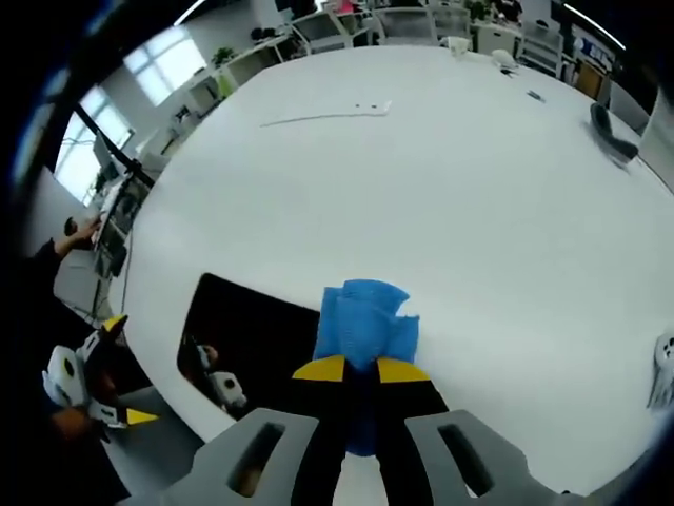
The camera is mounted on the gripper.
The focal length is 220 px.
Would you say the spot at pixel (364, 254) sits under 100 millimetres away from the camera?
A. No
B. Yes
A
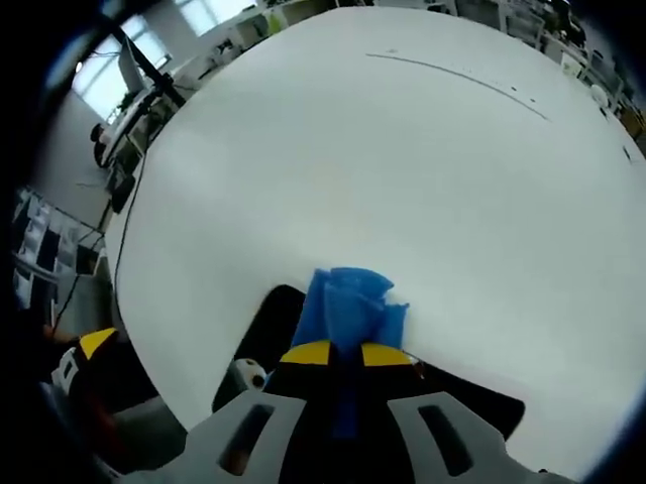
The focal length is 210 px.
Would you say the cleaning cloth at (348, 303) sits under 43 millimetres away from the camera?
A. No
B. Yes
A
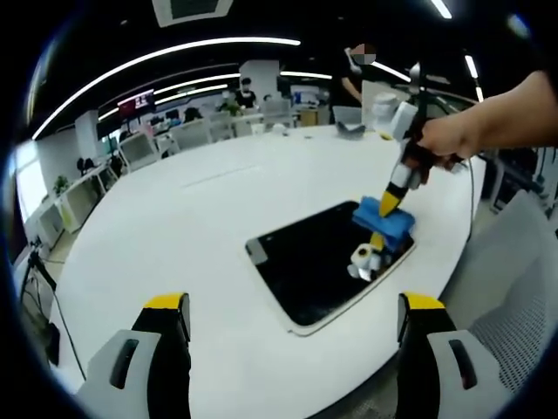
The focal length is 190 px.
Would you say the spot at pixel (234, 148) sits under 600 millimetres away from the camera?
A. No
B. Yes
A
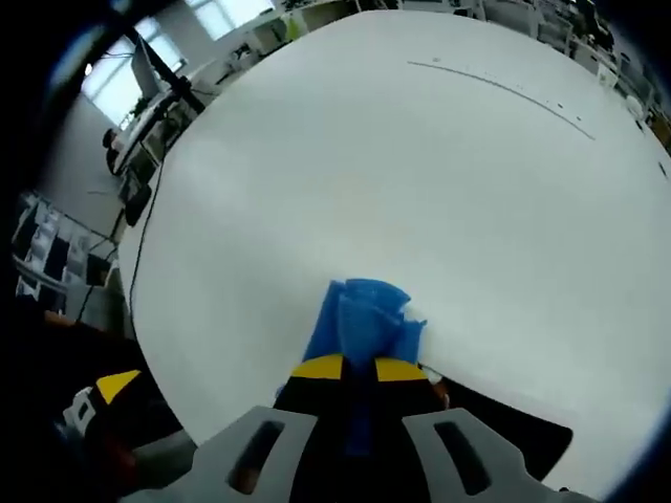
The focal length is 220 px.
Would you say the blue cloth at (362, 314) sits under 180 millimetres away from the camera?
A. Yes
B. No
A
